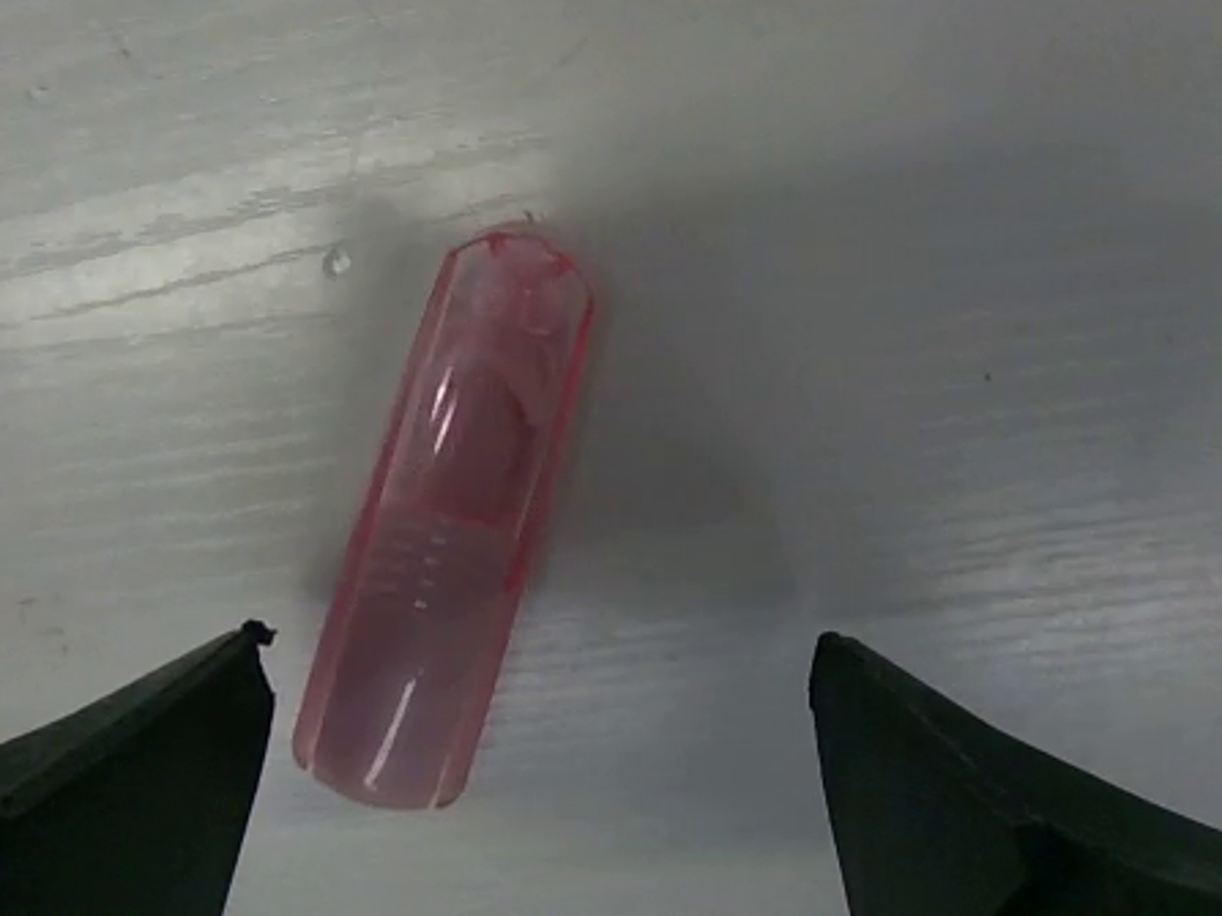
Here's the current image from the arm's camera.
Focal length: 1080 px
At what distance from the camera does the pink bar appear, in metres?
0.149m
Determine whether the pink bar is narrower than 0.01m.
no
